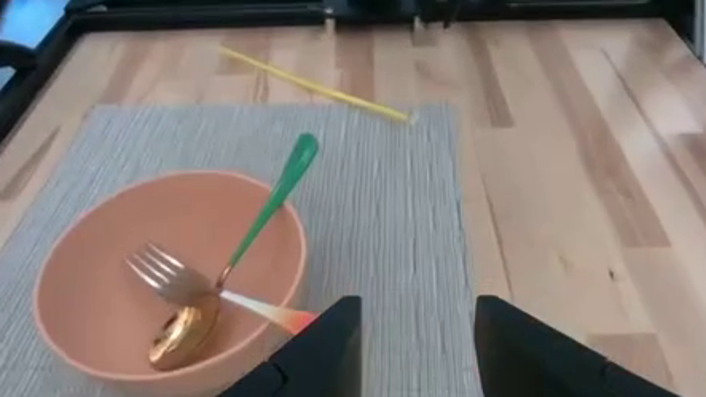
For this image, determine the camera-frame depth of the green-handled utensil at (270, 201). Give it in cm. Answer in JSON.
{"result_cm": 32.3}
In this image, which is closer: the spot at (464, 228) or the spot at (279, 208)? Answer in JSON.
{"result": "spot at (279, 208)"}
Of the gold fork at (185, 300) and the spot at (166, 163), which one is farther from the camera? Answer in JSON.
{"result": "spot at (166, 163)"}
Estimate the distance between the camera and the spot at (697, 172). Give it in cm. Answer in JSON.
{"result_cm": 43.5}
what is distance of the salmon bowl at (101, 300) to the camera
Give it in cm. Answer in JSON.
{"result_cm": 31.5}
